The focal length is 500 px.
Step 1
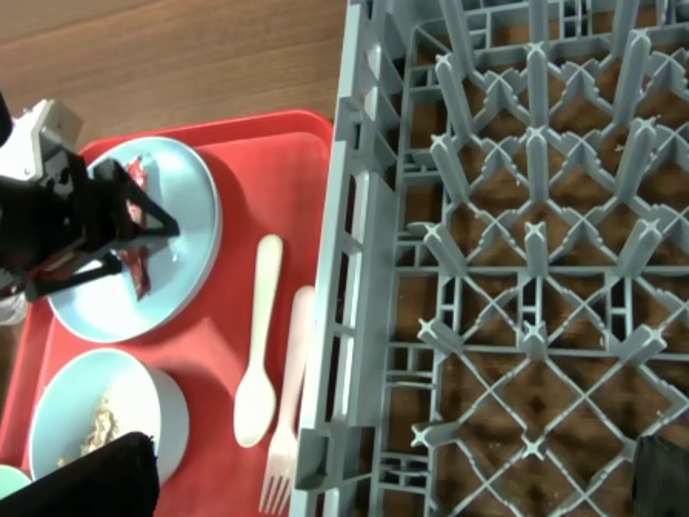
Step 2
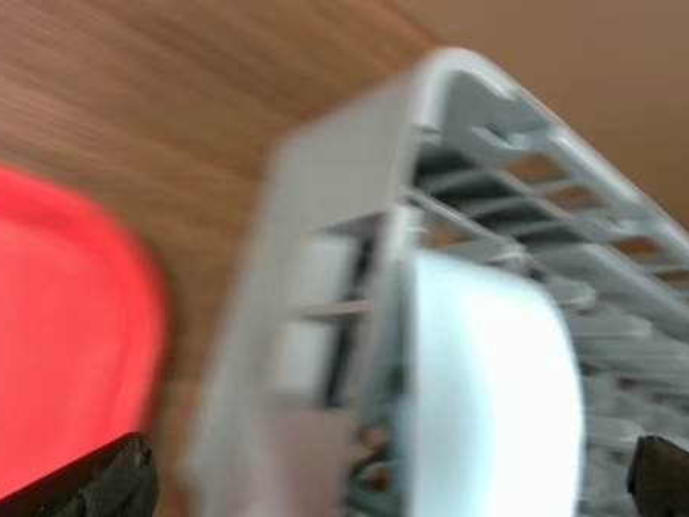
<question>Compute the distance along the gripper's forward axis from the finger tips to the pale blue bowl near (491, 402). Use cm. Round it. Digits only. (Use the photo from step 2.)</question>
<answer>4</answer>
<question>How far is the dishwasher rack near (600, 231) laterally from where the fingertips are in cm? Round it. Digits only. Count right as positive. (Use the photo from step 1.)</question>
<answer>13</answer>
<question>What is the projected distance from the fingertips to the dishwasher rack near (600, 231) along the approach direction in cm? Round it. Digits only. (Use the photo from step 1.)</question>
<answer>23</answer>
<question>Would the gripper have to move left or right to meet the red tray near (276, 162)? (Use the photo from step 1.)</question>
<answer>left</answer>
